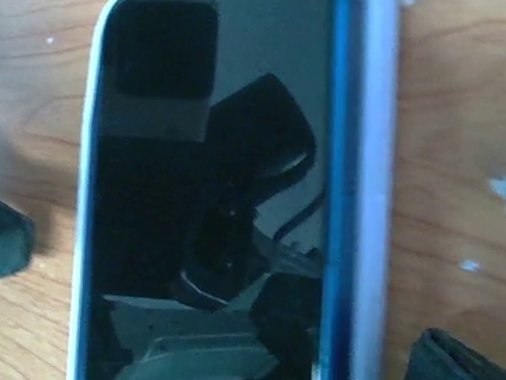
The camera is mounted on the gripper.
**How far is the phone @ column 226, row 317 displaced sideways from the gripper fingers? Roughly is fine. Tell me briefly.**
About 1 centimetre to the right.

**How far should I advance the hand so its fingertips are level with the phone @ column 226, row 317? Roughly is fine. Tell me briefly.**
That'd be 1 centimetre.

